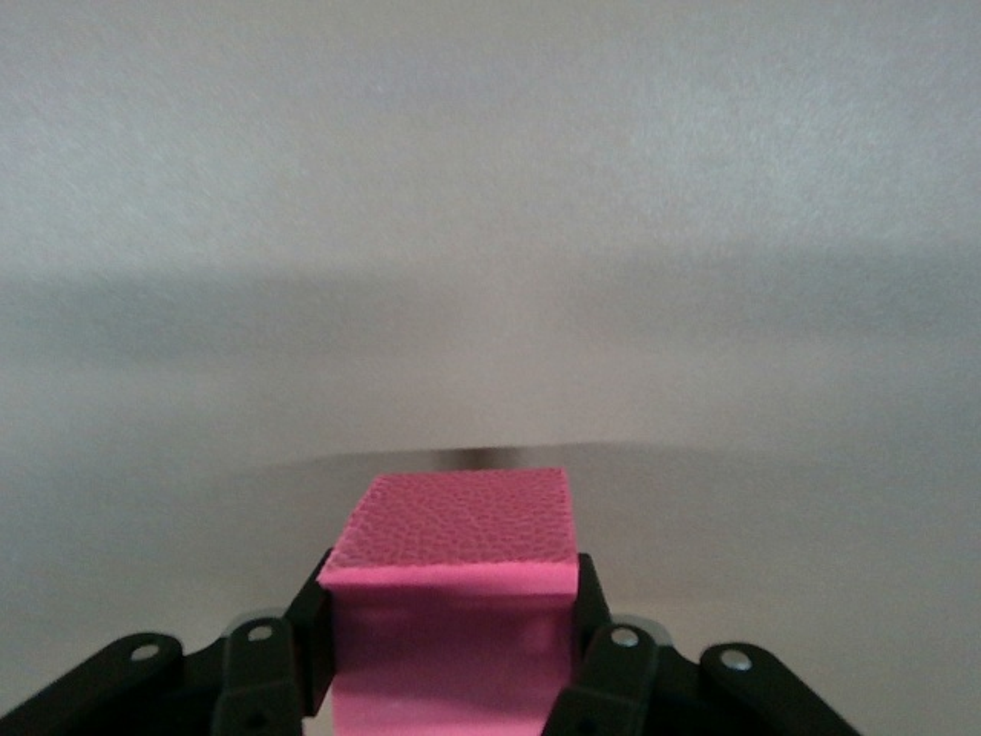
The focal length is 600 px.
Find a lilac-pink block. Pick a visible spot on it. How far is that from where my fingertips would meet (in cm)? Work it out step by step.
Where the fingertips would meet: at (458, 599), depth ≈ 16.4 cm
Lilac-pink block: at (451, 571), depth ≈ 12.9 cm
Forward = object depth - fingertip depth = 12.9 - 16.4 = -3.5 cm
Right of the fingertips ≈ 0.1 cm
Down from the fingertips ≈ -2.0 cm
Straight-line distance = sqrt(forward^2 + right^2 + down^2) = sqrt((-3.5)^2 + 0.1^2 + (-2.0)^2) = 4.0 cm
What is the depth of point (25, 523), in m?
0.227
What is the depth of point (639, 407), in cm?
21.7
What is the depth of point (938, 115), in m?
0.193
